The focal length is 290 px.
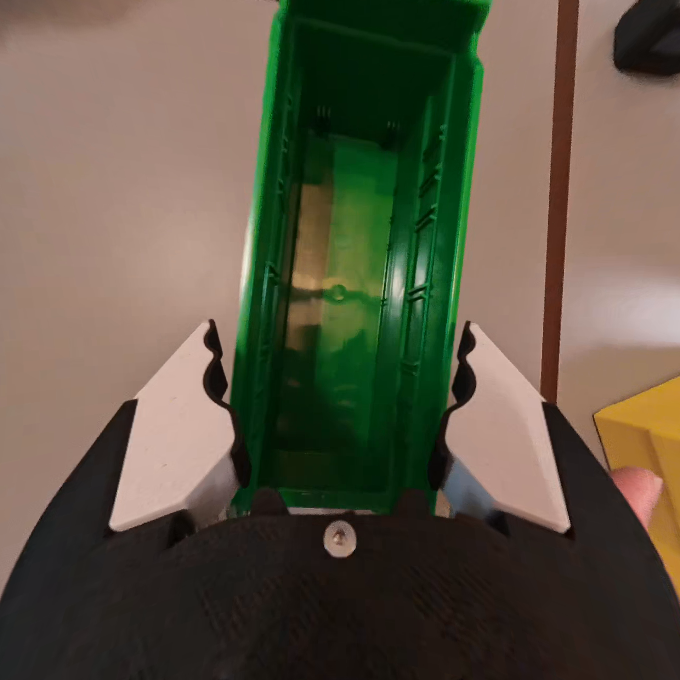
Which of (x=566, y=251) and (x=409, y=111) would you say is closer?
(x=409, y=111)

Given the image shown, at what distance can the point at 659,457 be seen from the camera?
0.727 feet

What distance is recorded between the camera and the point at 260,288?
0.14m

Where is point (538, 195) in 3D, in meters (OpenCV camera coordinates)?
(0.180, -0.131, 0.259)

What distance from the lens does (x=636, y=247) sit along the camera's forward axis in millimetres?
273

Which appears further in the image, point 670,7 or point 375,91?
point 670,7

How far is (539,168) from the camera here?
25.8 centimetres

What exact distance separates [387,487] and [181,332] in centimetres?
19.3

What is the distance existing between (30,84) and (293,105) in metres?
0.21

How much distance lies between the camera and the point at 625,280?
0.27m

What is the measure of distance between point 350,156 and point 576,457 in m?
0.25

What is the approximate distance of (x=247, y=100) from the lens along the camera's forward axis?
0.23 metres

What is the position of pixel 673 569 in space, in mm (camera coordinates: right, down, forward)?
(285, 196, 244)

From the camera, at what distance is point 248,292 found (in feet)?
0.43

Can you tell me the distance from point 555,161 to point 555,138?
0.02m

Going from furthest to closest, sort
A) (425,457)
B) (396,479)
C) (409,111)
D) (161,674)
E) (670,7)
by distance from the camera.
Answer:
1. (670,7)
2. (409,111)
3. (396,479)
4. (425,457)
5. (161,674)

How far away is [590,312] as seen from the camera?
26.9 cm
